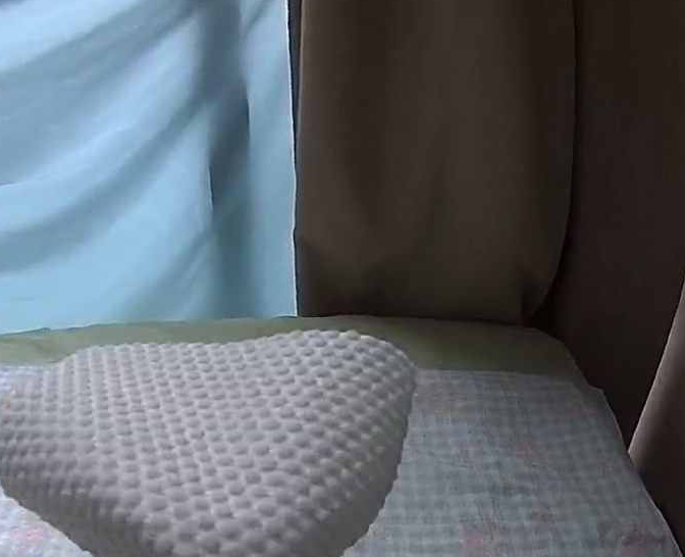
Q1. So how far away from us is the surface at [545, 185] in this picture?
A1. Around 80.2 centimetres.

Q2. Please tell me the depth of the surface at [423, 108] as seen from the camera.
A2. Roughly 76.9 centimetres.

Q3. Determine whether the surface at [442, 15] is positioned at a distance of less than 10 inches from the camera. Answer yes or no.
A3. No

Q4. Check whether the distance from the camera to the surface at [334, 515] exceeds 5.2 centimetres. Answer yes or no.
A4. Yes

